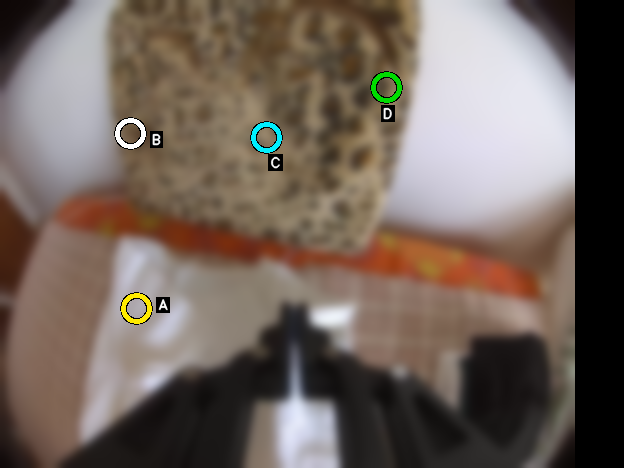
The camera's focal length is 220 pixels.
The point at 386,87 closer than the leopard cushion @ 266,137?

Yes

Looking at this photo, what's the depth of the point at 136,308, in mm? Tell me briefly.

The depth at the point at 136,308 is 206 millimeters.

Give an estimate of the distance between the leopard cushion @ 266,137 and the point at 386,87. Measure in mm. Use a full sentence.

The leopard cushion @ 266,137 and the point at 386,87 are 123 millimeters apart.

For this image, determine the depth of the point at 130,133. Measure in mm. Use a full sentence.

The point at 130,133 appears at a camera distance of 211 millimeters.

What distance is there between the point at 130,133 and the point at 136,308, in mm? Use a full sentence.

The segment joining the point at 130,133 and the point at 136,308 has a length of 226 millimeters.

